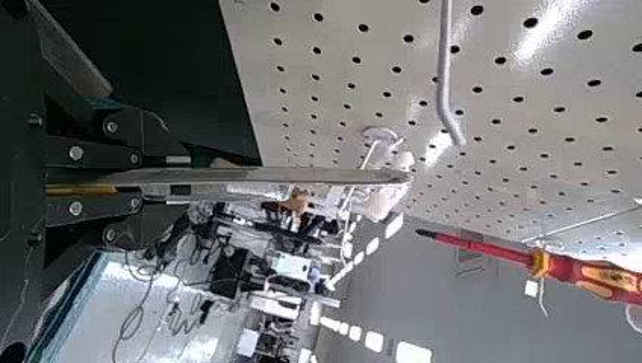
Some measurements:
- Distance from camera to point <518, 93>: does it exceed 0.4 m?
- no
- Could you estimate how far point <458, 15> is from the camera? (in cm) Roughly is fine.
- 18 cm
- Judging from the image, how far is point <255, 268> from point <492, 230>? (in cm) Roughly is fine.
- 338 cm
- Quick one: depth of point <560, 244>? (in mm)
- 446 mm
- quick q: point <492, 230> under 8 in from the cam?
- no
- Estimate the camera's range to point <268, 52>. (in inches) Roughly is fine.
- 10 in
